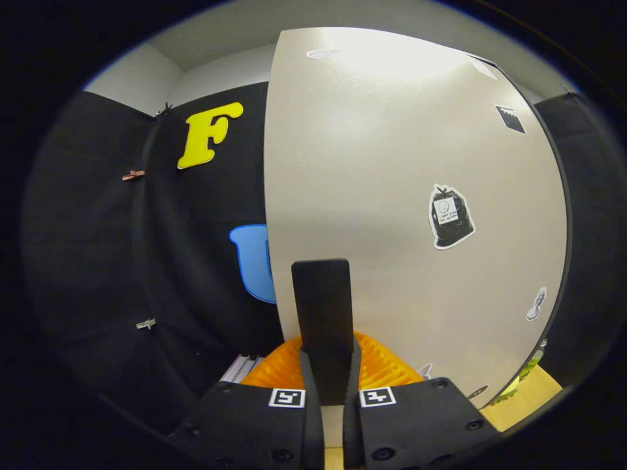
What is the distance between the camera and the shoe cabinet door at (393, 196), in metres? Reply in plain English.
From the lens, the shoe cabinet door at (393, 196) is about 0.166 m away.
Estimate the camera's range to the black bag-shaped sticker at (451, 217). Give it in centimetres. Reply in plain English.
Along the camera's viewing axis, the black bag-shaped sticker at (451, 217) is 16.1 cm out.
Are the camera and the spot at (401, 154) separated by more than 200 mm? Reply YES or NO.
NO
